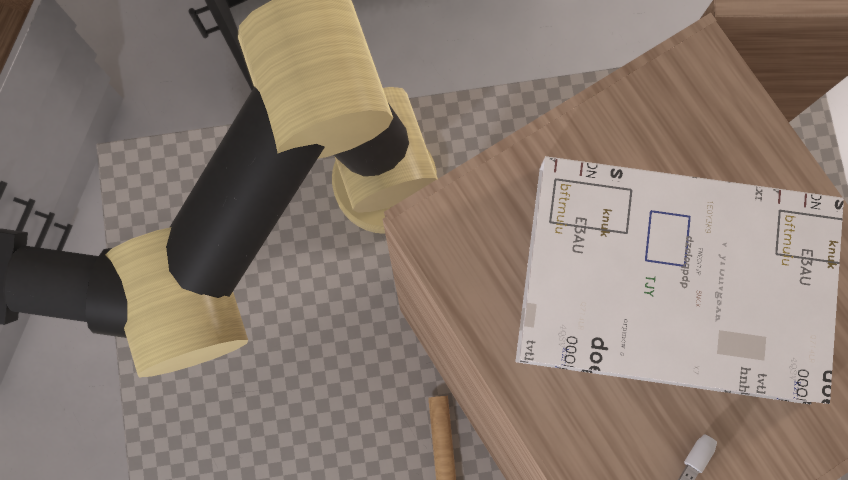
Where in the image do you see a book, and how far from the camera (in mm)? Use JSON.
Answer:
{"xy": [682, 281], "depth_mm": 631}

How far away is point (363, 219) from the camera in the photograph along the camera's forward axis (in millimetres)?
1243

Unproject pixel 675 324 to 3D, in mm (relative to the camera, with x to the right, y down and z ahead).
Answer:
(163, 55, 626)

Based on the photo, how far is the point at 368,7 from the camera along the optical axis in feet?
7.092

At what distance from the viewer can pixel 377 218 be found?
124.3cm

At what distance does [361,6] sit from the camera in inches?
85.12

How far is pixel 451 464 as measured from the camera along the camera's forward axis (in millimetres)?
1201

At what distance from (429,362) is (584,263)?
637 millimetres

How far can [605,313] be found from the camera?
24.69 inches

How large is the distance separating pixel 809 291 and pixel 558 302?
0.537 ft

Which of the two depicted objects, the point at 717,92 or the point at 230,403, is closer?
the point at 717,92

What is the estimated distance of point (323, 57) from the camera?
787 millimetres

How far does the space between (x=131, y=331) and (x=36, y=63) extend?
2.881 ft

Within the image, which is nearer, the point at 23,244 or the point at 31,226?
the point at 23,244

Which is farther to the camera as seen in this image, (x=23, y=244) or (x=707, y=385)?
(x=23, y=244)

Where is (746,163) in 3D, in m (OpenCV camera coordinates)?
(0.226, -0.054, 0.677)

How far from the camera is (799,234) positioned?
0.637 meters

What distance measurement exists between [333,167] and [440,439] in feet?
1.224
